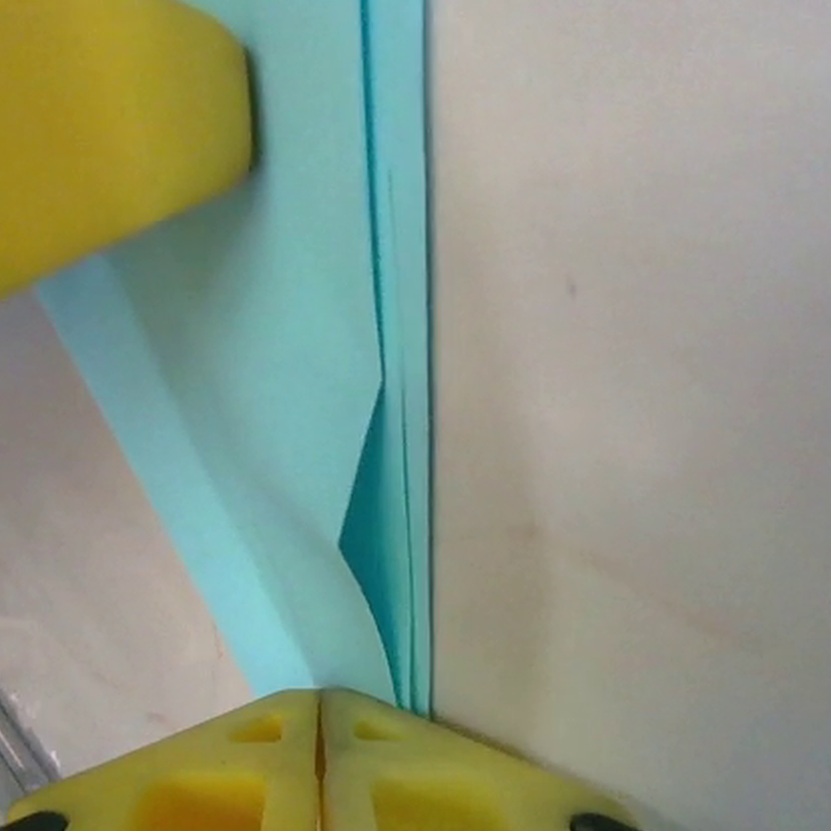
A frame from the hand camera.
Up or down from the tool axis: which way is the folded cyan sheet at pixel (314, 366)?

up

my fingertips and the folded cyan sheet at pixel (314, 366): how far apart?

43mm

